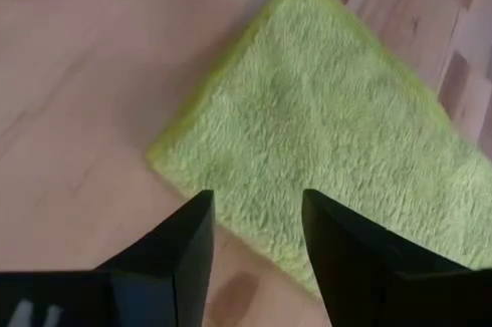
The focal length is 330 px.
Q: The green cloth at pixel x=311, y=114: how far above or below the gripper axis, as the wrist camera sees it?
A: Up: 0.3 in
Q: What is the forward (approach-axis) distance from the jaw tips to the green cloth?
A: 3.3 in
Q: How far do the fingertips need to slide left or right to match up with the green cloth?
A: Right: 1.5 in
